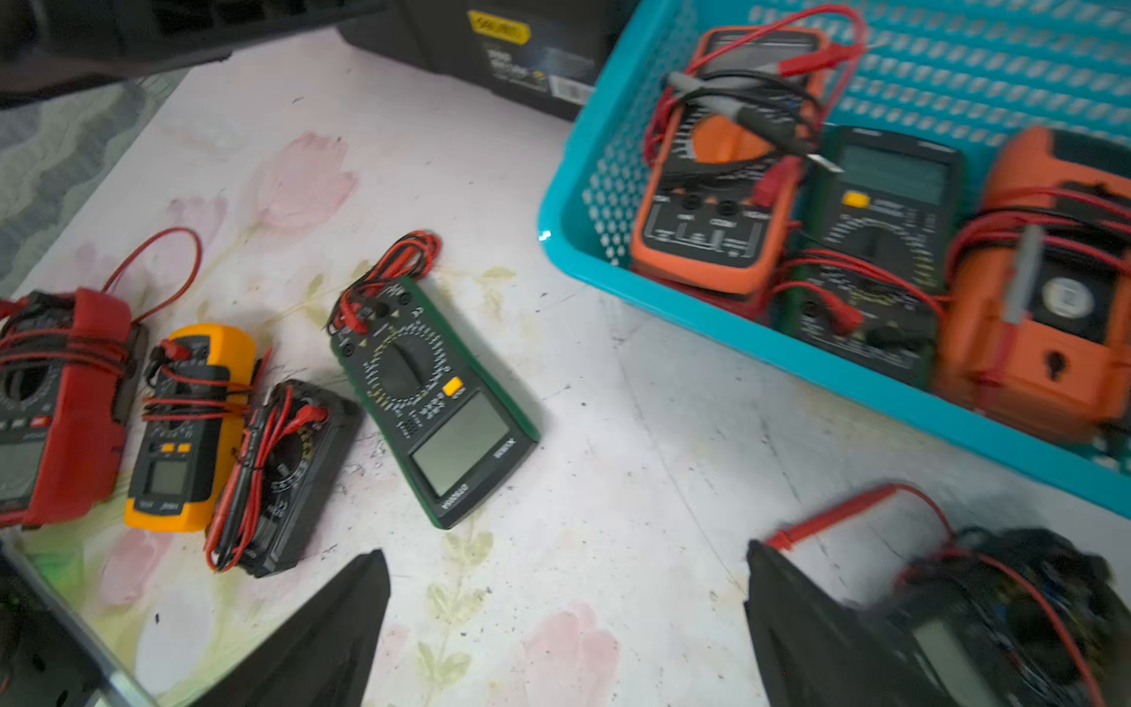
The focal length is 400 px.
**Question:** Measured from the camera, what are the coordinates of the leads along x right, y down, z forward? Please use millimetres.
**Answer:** [-144, -72, 338]

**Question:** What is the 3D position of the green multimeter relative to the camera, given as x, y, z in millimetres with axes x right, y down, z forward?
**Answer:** [-87, 34, 279]

